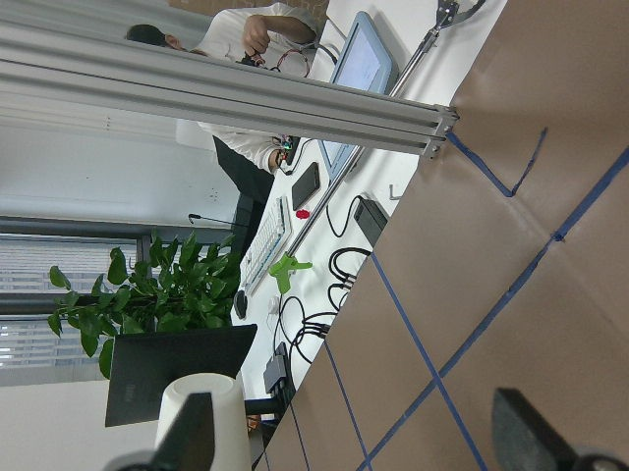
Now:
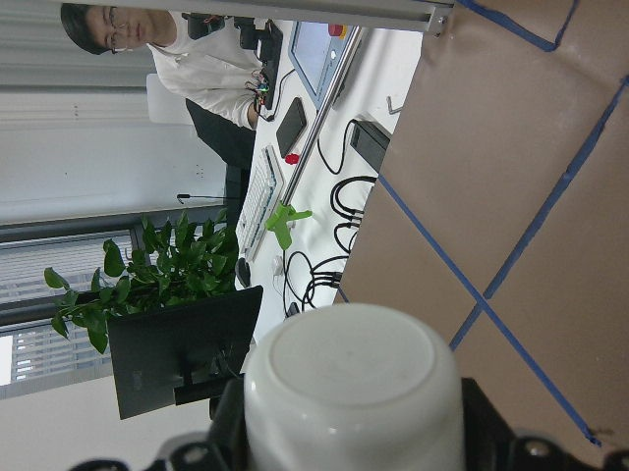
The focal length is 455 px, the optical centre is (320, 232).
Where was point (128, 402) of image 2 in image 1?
[114, 412]
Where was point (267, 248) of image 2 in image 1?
[267, 287]
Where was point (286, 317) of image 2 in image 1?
[274, 355]
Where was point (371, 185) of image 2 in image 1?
[365, 258]
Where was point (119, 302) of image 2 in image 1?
[116, 310]
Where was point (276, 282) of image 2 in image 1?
[270, 319]
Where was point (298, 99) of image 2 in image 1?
[315, 164]
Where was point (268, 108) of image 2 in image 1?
[288, 163]
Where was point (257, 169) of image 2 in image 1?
[270, 214]
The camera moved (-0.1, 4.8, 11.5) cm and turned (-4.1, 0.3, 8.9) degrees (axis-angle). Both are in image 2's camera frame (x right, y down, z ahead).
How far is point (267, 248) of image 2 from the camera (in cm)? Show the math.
Same point in image 1: (267, 287)
Lens distortion: small
Without the rotation = (267, 287) rotated by (4.1, -0.3, -8.9) degrees = (272, 262)
Parallax in y = 262 - 248 = 14 px
Pixels from centre = 262 - 232 = 30 px
Depth = (focal length * move down - pixels from centre * move ahead) / parallax = (455 * 4.8 - 30 * 11.5) / 14 = (2184 - 345) / 14 = 1839 / 14 = 131.4 cm
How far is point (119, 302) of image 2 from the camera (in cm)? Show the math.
Same point in image 1: (116, 310)
Lens distortion: small
Without the rotation = (116, 310) rotated by (4.1, -0.3, -8.9) degrees = (128, 307)
Parallax in x = 128 - 119 = 9 px, too small to triangulate
Depth ≈ 266.6 cm
